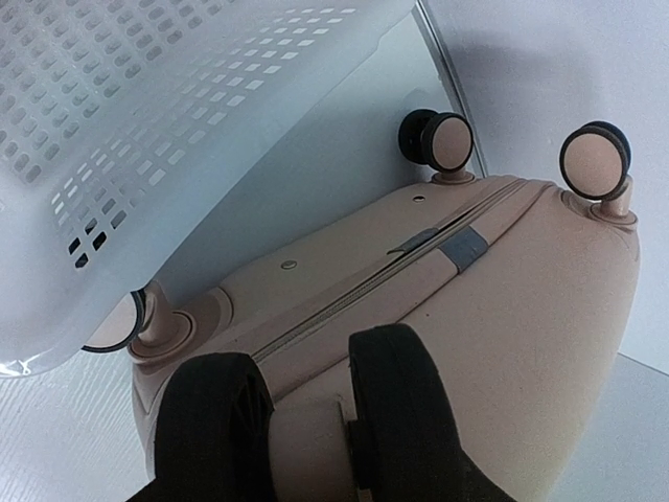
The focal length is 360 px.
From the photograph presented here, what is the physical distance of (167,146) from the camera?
12.5 centimetres

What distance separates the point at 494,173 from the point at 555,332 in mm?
363

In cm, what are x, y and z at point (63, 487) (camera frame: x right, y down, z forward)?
(-21.9, 20.2, 19.2)

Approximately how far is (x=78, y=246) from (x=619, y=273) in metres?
0.274

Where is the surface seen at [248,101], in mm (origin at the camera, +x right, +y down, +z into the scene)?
(-28, -53, 122)

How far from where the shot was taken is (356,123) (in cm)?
28.3

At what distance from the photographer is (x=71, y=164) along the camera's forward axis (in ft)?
0.519

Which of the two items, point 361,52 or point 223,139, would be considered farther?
point 361,52

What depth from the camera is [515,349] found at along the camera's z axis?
0.456 feet

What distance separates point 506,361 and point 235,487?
12.5 centimetres

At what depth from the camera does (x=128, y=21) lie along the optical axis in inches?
5.99

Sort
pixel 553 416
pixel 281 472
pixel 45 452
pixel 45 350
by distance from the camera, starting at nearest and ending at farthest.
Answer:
pixel 281 472
pixel 45 350
pixel 553 416
pixel 45 452

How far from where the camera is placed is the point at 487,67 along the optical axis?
33.5cm

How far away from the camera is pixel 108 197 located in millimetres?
118

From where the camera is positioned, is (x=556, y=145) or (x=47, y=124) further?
(x=556, y=145)

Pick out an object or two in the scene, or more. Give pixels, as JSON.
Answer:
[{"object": "white mesh basket", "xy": [158, 126]}]

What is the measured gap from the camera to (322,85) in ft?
0.426

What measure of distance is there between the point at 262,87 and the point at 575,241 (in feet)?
0.647
